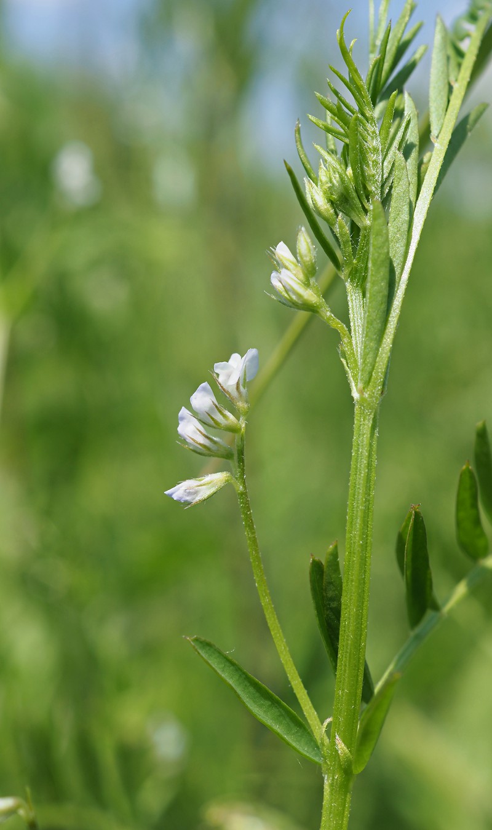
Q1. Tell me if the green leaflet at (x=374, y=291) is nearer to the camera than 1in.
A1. nope

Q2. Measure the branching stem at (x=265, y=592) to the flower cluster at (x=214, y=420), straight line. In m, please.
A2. 0.015m

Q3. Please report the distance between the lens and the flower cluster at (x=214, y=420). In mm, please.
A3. 86mm

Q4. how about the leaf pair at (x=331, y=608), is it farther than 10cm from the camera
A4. nope

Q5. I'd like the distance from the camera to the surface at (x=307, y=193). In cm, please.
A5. 8.1cm

